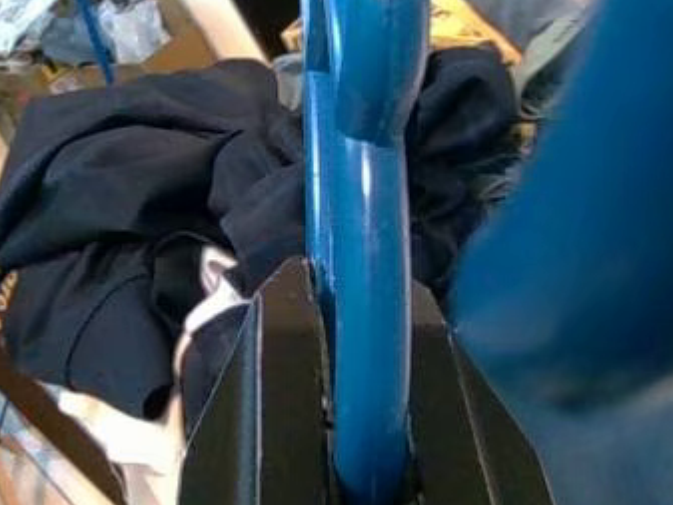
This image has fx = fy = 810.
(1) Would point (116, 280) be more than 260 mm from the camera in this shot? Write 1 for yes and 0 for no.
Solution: 1
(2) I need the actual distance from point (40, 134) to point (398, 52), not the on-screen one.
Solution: The straight-line distance between point (40, 134) and point (398, 52) is 477 mm.
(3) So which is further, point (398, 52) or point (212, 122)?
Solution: Between point (398, 52) and point (212, 122), the greater distance from the camera belongs to point (212, 122).
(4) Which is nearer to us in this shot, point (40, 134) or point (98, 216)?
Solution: From the camera's viewpoint, the closer of point (40, 134) and point (98, 216) is point (98, 216).
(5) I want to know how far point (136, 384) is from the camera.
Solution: The picture puts point (136, 384) at a depth of 367 mm.
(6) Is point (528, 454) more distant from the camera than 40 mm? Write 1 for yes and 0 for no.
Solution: 1
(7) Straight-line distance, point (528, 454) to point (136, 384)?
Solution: A straight line from point (528, 454) to point (136, 384) would be 311 mm long.
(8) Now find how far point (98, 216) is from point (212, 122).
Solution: Point (98, 216) lies at a distance from point (212, 122) of about 85 mm.
